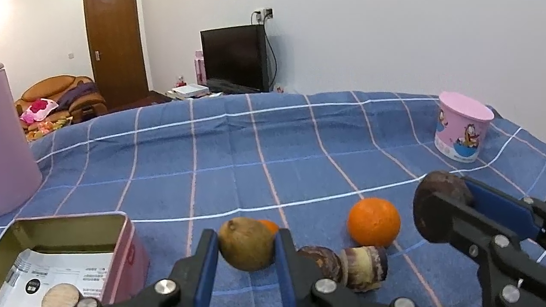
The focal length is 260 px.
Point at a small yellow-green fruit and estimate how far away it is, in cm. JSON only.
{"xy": [244, 240], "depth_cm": 11.6}
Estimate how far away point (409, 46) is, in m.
0.868
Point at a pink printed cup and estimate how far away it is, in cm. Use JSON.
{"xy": [463, 120], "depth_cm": 27.3}
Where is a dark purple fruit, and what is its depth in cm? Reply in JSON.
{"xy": [433, 226], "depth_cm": 10.2}
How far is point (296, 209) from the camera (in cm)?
25.3
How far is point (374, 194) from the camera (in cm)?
25.9
